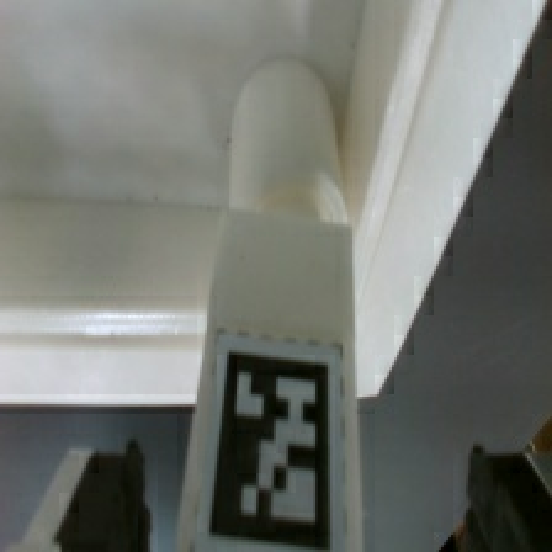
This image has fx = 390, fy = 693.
[request] Need the closer of the leg @ (x=277, y=296) and pixel (x=319, y=43) to the camera.
[reply] the leg @ (x=277, y=296)
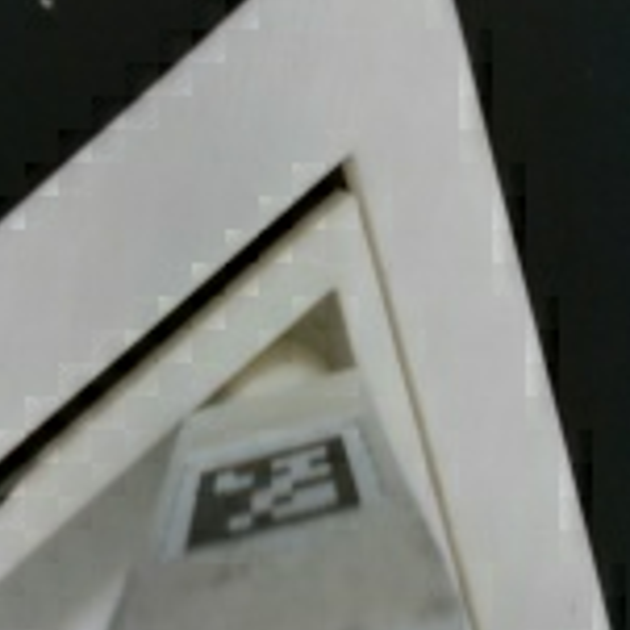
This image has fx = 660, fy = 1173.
[request] Need the closer of the leg @ (x=273, y=523) and pixel (x=548, y=506) to the camera.
[reply] the leg @ (x=273, y=523)
